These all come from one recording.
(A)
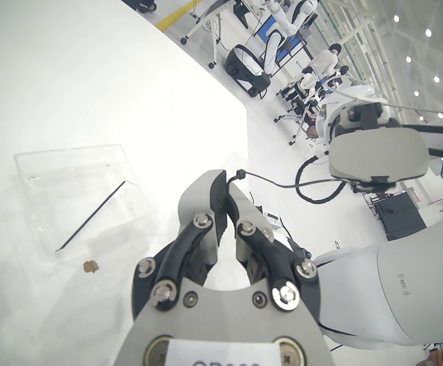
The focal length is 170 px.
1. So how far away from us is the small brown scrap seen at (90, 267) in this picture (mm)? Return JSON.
{"estimate_mm": 161}
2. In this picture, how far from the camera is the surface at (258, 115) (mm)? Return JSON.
{"estimate_mm": 2427}
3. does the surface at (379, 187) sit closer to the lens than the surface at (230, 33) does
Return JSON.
{"estimate": true}
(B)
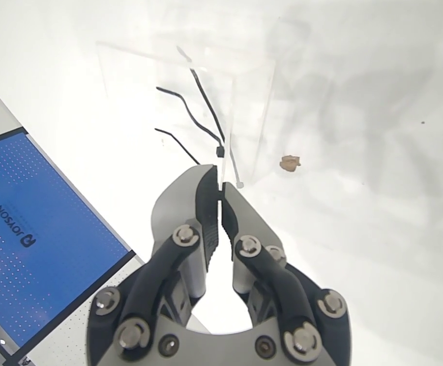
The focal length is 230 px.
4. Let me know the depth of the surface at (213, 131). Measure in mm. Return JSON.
{"estimate_mm": 168}
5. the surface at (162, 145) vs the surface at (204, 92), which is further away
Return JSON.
{"estimate": "surface at (162, 145)"}
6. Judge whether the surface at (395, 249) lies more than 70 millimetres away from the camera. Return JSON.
{"estimate": true}
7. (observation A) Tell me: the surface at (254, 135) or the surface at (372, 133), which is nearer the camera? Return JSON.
{"estimate": "surface at (372, 133)"}
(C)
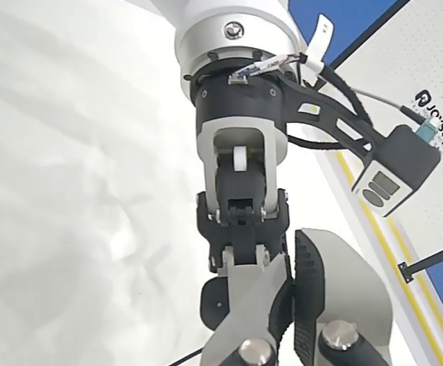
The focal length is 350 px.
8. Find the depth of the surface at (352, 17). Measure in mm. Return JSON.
{"estimate_mm": 1718}
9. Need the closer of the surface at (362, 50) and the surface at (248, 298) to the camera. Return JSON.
{"estimate": "surface at (248, 298)"}
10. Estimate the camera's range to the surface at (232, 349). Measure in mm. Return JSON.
{"estimate_mm": 83}
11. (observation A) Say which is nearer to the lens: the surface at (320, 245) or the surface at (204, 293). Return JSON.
{"estimate": "surface at (204, 293)"}
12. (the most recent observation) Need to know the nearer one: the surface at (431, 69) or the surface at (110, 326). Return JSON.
{"estimate": "surface at (110, 326)"}
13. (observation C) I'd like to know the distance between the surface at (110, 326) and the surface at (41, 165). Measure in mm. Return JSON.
{"estimate_mm": 141}
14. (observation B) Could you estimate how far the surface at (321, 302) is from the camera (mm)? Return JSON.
{"estimate_mm": 71}
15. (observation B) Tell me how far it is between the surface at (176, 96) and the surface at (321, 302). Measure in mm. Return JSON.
{"estimate_mm": 155}
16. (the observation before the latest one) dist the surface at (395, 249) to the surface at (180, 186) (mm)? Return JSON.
{"estimate_mm": 135}
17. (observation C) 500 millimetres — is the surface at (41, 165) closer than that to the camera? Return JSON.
{"estimate": true}
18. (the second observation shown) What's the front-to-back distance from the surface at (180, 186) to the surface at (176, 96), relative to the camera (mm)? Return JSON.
{"estimate_mm": 73}
